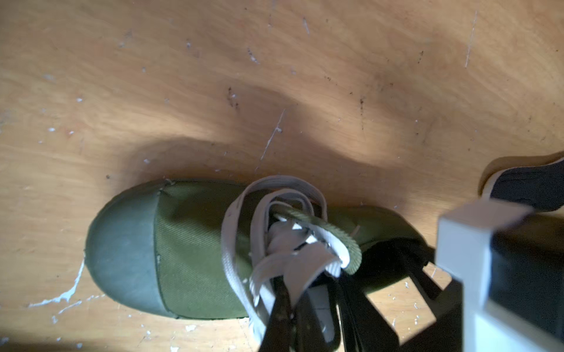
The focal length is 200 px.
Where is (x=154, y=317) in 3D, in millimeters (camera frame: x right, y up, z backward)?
(-121, -119, -179)

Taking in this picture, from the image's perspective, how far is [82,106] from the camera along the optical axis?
0.13 meters

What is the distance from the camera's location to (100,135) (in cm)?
13.8

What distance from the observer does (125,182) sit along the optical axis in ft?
0.49

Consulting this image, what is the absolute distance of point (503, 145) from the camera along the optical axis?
259mm

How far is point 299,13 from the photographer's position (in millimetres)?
156

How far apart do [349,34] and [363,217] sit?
0.493 ft

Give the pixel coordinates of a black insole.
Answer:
[528, 185]

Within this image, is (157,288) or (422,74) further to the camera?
(422,74)

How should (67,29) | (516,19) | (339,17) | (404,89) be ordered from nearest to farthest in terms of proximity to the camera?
(67,29) → (339,17) → (404,89) → (516,19)

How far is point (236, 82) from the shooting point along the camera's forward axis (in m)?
0.15

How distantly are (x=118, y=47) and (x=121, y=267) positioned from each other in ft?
0.44

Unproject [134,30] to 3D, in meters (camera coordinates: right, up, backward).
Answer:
(-0.101, 0.091, -0.130)

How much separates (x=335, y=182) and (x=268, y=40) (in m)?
0.13

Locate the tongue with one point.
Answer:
[305, 262]

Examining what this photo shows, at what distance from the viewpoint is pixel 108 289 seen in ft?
0.43

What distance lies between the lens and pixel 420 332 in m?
0.09

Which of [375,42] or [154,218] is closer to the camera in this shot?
[154,218]

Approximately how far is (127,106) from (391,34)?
0.23 meters
